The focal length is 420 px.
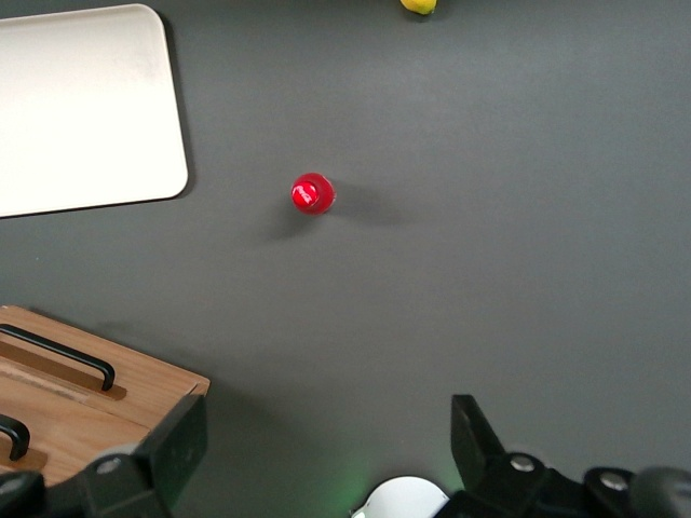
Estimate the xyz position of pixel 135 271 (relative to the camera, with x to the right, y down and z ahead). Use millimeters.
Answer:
(-335, 19, 645)

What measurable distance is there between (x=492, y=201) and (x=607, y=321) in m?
0.269

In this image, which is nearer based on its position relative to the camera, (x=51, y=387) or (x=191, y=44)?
(x=51, y=387)

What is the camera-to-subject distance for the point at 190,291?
0.649 metres

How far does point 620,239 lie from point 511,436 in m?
0.361

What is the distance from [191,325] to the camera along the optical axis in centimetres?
65.7

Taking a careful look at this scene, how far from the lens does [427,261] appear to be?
63.9 centimetres

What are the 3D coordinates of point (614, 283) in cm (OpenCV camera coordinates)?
(41.3, 3.7, 64.4)

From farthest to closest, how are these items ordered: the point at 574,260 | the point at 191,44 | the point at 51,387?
the point at 574,260 → the point at 191,44 → the point at 51,387

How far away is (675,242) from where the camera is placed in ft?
2.083

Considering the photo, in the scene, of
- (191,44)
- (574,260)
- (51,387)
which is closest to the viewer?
(51,387)

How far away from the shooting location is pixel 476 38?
0.588 meters

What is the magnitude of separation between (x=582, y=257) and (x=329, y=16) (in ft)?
1.700

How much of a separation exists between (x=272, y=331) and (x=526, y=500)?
0.598 meters

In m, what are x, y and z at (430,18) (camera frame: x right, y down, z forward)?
(0.113, -0.341, 0.584)

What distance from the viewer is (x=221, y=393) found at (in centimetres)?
67.1

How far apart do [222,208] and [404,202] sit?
0.273 metres

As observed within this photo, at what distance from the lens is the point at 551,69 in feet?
1.954

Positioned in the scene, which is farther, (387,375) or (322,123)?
(387,375)

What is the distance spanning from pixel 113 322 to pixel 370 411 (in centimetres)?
43.6

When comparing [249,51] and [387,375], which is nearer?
[249,51]

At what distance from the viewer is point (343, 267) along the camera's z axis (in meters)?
0.640

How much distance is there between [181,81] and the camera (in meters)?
0.597
